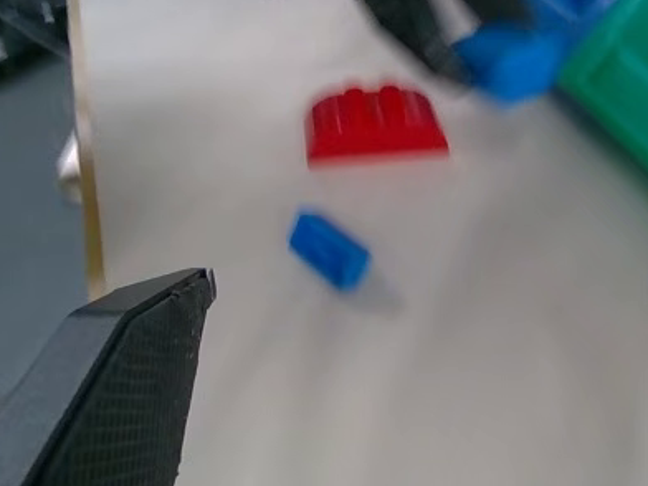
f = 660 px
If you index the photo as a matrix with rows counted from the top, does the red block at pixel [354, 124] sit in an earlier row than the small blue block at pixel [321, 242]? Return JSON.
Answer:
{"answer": "yes"}
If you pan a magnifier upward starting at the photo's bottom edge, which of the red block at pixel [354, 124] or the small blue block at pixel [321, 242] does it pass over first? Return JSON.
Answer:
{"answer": "the small blue block"}
